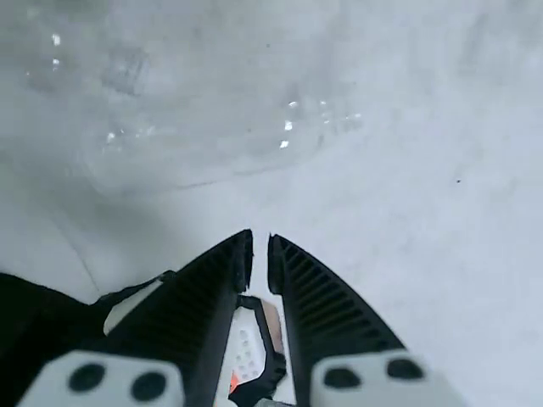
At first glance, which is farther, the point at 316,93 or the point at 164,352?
the point at 316,93

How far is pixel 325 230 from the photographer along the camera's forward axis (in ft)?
0.689

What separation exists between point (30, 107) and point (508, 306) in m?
0.281

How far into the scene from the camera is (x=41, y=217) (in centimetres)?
22.1

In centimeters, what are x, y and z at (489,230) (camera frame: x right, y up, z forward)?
(11.1, -1.4, 20.2)

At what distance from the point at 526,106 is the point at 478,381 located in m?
0.196

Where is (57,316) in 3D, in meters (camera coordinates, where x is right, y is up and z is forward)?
(-0.146, -0.074, 0.253)

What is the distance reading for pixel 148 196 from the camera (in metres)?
0.207

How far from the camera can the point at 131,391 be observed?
6.9 centimetres

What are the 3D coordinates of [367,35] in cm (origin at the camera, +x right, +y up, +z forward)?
(3.6, 6.9, 15.7)

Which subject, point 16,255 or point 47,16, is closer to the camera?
point 47,16

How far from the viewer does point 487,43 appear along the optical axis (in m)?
0.155

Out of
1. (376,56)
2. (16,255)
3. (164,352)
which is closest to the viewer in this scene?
(164,352)

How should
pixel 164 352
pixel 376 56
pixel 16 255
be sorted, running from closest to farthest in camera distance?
1. pixel 164 352
2. pixel 376 56
3. pixel 16 255

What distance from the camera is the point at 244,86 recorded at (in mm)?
171

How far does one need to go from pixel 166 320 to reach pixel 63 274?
7.47 inches

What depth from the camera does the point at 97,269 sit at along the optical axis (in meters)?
0.240

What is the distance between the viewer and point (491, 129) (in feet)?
0.568

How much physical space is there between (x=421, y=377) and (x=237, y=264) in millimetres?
64

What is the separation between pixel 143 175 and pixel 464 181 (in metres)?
0.162

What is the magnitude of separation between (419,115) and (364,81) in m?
0.030

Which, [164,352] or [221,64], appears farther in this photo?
[221,64]

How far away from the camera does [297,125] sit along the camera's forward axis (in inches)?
7.06
